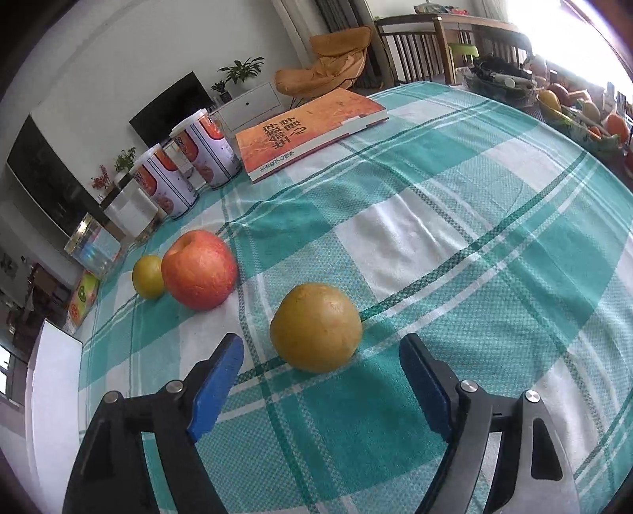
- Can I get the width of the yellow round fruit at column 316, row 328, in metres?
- About 0.045 m
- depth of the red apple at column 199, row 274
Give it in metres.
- About 0.168 m
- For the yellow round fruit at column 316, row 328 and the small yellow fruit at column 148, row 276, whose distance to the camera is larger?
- The small yellow fruit
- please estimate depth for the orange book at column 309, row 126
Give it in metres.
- About 0.287 m
